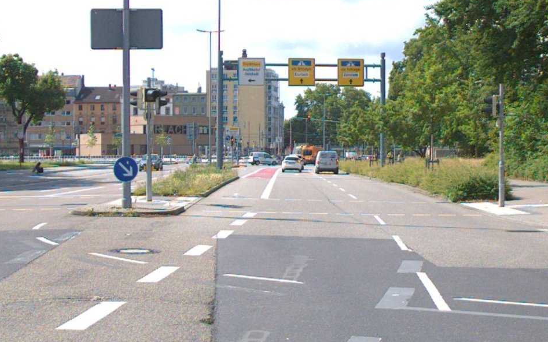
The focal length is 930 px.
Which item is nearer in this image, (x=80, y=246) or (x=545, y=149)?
(x=80, y=246)

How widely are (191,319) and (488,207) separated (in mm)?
18894

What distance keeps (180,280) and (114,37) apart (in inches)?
523

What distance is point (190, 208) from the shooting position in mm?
24478

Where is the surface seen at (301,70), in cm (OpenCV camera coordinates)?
(180, -631, 6111)

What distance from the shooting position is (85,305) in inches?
361

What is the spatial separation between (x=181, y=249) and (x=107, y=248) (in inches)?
45.9

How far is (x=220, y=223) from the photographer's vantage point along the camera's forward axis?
63.8ft

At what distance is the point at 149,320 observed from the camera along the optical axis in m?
8.50

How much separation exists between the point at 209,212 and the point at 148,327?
15.3 meters

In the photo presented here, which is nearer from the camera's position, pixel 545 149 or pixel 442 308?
pixel 442 308

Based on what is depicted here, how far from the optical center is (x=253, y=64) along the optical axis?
200 ft

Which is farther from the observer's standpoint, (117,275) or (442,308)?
(117,275)

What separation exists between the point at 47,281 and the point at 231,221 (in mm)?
9569

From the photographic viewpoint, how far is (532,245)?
1559 cm

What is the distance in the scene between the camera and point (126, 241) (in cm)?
1556

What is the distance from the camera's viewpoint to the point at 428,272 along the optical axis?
11839mm

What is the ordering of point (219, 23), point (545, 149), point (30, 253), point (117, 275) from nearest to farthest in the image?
point (117, 275)
point (30, 253)
point (545, 149)
point (219, 23)

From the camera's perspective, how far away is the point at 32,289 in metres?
10.2

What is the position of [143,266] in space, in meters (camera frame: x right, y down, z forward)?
(-1.68, 1.17, 12.14)

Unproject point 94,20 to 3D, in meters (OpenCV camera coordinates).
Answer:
(-4.40, -3.53, 23.08)

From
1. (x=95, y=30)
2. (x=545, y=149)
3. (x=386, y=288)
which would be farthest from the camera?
(x=545, y=149)

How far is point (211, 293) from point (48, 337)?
2606mm
